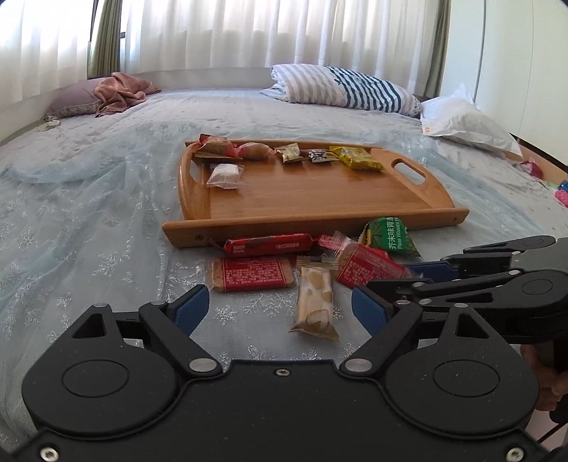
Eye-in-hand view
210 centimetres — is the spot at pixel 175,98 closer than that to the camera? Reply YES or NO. YES
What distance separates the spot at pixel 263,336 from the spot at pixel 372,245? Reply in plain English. The vector from the spot at pixel 263,336 to the spot at pixel 372,245 has a length of 135 millimetres.
